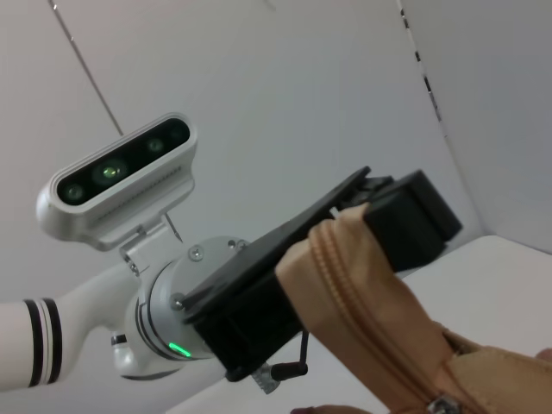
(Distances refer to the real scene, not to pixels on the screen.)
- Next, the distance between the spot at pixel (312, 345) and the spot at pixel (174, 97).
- 37.3 centimetres
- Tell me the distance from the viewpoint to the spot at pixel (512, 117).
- 61.2 centimetres
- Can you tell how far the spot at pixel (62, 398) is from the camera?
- 69.9 centimetres
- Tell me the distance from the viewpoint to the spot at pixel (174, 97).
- 66.4 centimetres
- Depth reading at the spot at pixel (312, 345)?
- 70.5 centimetres
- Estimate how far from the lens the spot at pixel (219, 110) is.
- 68.0 centimetres
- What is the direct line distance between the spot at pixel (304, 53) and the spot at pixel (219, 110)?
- 13.5 centimetres
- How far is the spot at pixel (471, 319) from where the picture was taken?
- 60.7 centimetres
